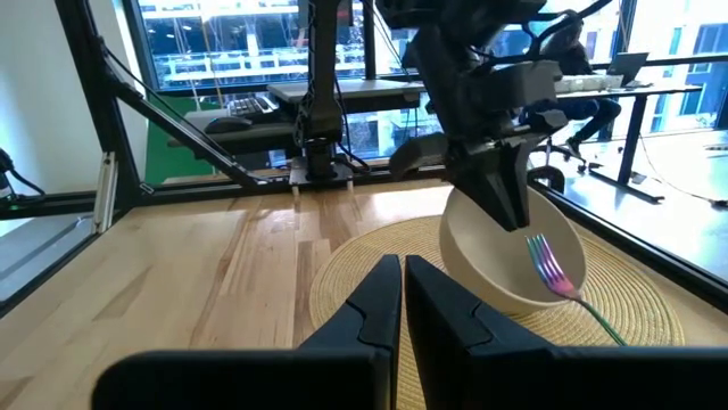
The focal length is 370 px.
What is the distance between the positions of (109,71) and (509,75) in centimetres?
63.9

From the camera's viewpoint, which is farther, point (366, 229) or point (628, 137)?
point (628, 137)

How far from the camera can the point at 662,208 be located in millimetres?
2703

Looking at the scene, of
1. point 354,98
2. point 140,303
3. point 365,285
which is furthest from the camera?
point 354,98

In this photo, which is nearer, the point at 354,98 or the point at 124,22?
the point at 354,98

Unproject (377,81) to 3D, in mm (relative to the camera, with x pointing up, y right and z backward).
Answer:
(443, 24, -1315)

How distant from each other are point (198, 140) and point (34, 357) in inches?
17.31

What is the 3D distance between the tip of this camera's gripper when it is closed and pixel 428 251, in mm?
380

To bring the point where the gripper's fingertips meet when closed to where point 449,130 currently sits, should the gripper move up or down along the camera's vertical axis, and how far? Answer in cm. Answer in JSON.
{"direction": "up", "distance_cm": 8.7}

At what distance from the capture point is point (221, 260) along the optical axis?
0.488 meters

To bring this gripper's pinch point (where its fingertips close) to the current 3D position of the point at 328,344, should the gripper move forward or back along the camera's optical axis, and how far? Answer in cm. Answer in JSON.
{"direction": "back", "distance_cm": 5.1}

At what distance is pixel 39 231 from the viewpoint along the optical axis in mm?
607

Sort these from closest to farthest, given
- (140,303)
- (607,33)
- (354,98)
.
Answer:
(140,303)
(354,98)
(607,33)

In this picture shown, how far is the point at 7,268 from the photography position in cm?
49.5

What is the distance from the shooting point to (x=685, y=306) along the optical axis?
1.163ft

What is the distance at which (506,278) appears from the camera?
1.263 ft

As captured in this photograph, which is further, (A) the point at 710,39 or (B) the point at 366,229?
(A) the point at 710,39

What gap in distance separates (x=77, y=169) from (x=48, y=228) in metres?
3.089

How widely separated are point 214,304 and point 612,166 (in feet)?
12.777

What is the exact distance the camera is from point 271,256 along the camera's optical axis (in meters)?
0.492

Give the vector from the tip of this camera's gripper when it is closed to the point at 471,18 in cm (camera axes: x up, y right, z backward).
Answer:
(16.7, 7.0, -18.3)

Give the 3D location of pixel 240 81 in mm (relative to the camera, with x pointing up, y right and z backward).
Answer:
(1084, -1129, -3202)

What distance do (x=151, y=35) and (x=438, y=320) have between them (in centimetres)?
372.3

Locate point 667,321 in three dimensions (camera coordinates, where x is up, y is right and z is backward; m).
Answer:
(-0.107, 0.274, -0.337)

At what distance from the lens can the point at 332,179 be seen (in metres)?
0.722

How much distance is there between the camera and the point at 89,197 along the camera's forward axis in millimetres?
696

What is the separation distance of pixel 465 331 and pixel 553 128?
341mm
